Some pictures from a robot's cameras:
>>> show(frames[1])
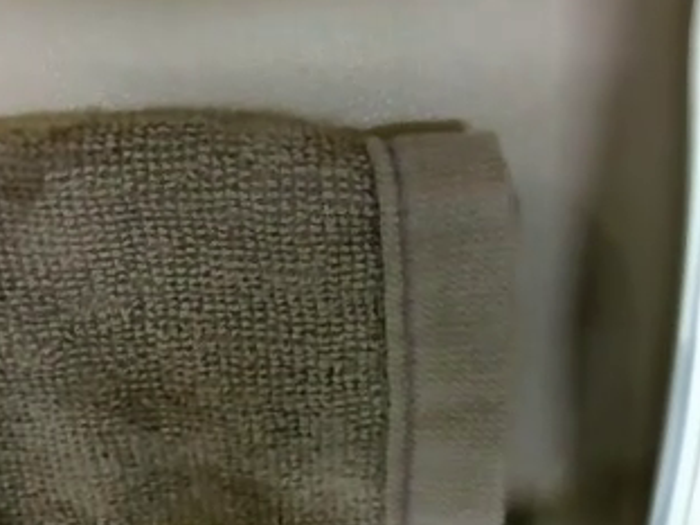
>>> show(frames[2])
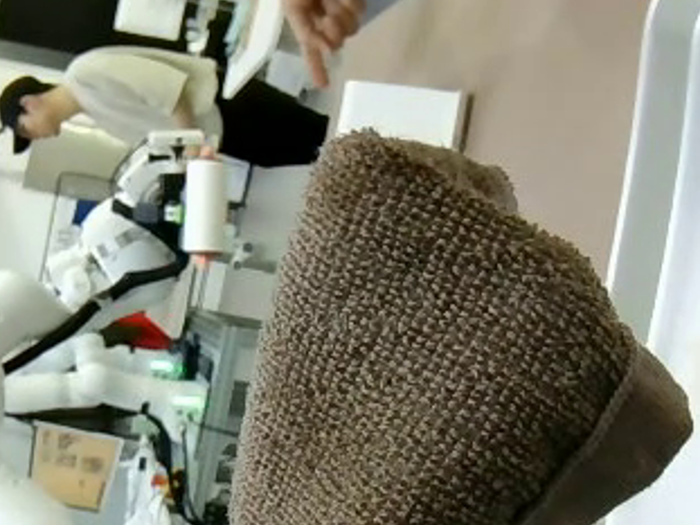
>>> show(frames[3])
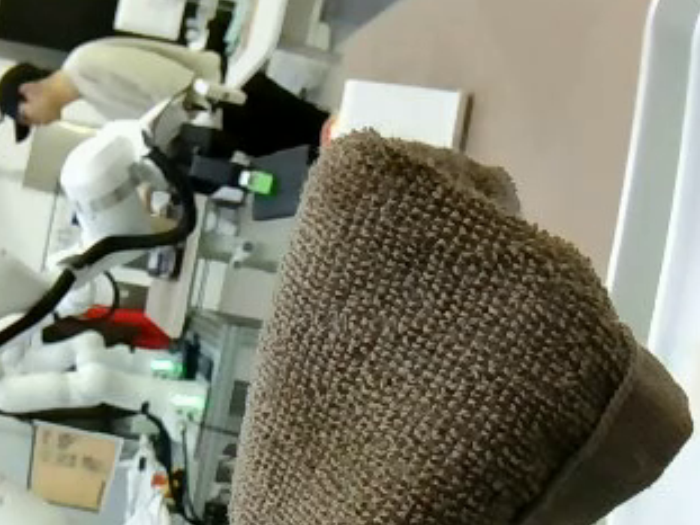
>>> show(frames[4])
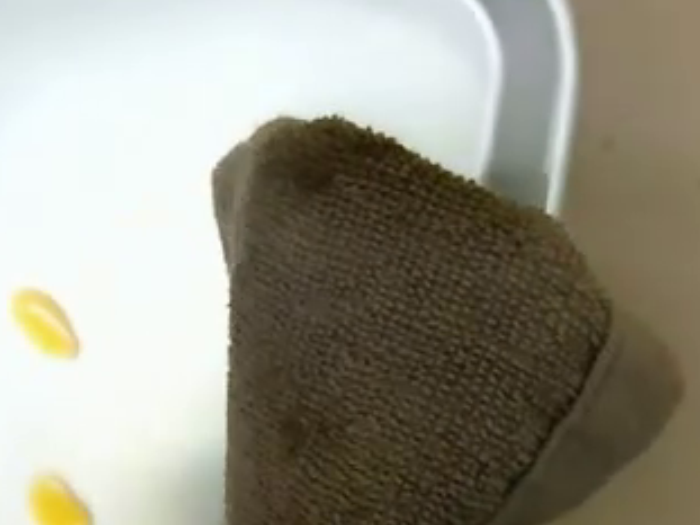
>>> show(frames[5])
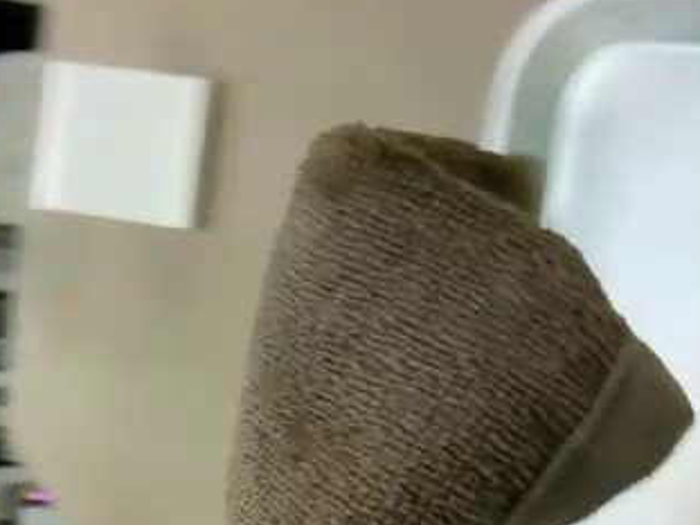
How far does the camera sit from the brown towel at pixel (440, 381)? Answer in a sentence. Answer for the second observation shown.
The camera sees the brown towel at pixel (440, 381) at a depth of 101 mm.

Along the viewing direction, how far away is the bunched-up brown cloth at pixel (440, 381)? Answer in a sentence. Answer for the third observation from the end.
The bunched-up brown cloth at pixel (440, 381) has a depth from the camera of 100 mm.

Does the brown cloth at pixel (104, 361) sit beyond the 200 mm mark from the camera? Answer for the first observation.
No.

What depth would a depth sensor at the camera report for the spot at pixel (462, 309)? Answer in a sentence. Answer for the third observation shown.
The depth at the spot at pixel (462, 309) is 100 mm.

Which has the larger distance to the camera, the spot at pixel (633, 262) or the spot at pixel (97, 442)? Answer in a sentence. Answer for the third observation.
For the spot at pixel (633, 262) versus the spot at pixel (97, 442), the deeper object is the spot at pixel (97, 442).

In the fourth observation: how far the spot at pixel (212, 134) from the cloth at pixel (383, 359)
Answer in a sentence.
Between the spot at pixel (212, 134) and the cloth at pixel (383, 359), the distance is 137 mm.

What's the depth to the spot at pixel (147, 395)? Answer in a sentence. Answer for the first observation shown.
By my estimate, the spot at pixel (147, 395) is 119 mm from the camera.

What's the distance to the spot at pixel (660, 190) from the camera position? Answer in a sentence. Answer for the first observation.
Looking through the camera, the spot at pixel (660, 190) is about 136 mm away.

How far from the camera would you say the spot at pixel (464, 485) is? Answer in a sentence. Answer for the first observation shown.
The distance from the camera to the spot at pixel (464, 485) is 131 mm.

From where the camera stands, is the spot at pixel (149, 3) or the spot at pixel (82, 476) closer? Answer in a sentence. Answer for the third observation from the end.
Looking at the spot at pixel (149, 3) and the spot at pixel (82, 476), the camera sits closer to the spot at pixel (82, 476).

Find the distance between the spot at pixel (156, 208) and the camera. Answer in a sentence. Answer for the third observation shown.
The spot at pixel (156, 208) appears at a camera distance of 1119 mm.

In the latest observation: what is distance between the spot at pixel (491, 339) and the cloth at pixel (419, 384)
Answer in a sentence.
The spot at pixel (491, 339) and the cloth at pixel (419, 384) are 11 mm apart.

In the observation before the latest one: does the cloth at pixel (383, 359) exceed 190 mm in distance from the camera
No.

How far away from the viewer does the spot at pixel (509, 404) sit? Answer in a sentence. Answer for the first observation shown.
The spot at pixel (509, 404) appears at a camera distance of 128 mm.

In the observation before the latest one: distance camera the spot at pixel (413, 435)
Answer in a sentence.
Relative to the camera, the spot at pixel (413, 435) sits at a depth of 102 mm.

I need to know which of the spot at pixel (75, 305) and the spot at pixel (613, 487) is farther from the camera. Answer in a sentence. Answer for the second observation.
Of the spot at pixel (75, 305) and the spot at pixel (613, 487), the one with the larger depth is the spot at pixel (75, 305).

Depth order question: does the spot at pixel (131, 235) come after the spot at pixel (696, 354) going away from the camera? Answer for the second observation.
Yes.

